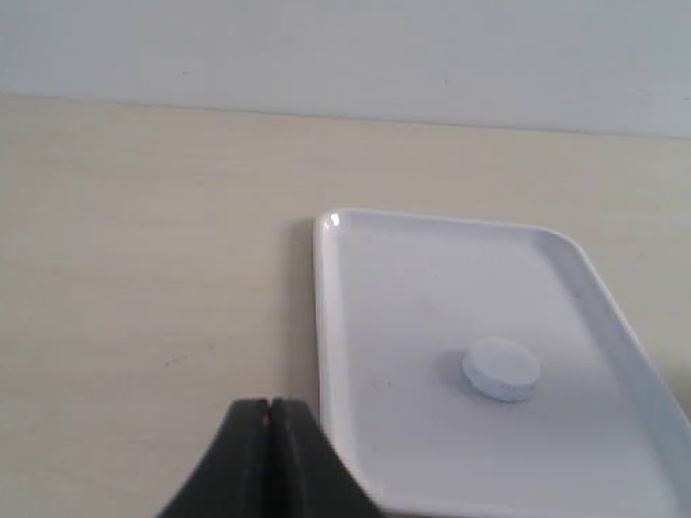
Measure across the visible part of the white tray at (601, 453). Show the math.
Actual span ≈ 18.3 cm
Edge pixels: (321, 356), (667, 387)
Apparent span = √((667 − 321)² + (387 − 356)²) = 347 px
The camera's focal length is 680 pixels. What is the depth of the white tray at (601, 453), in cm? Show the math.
Distance from the camera = focal length × actual span / apparent span = 680 × 18.3 / 347 = 35.9 cm
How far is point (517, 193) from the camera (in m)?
0.561
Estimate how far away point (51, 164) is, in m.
0.526
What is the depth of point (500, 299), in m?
0.429
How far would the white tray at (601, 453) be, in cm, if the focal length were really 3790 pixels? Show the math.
Distance from the camera = focal length × actual span / apparent span = 3790 × 18.3 / 347 = 199.9 cm
